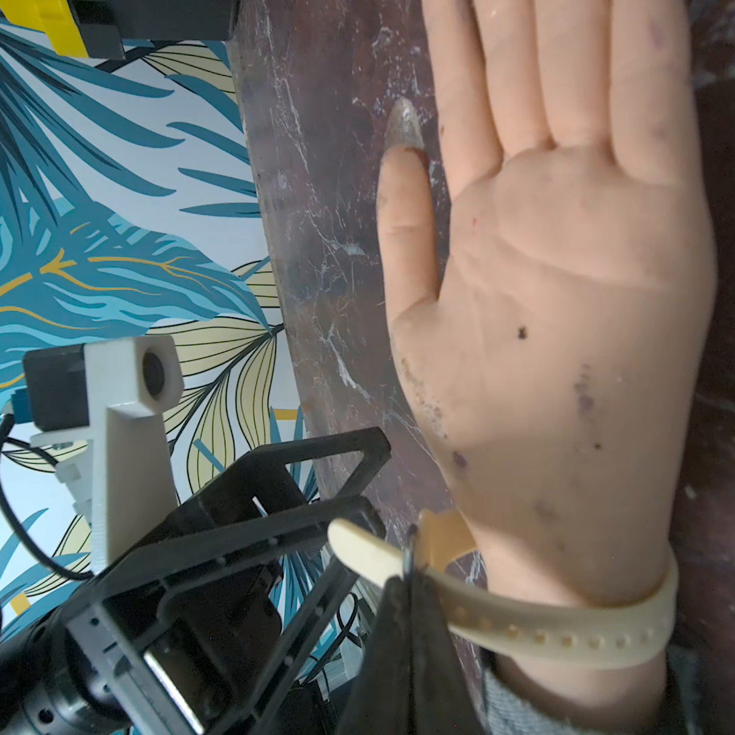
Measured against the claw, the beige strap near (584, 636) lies right.
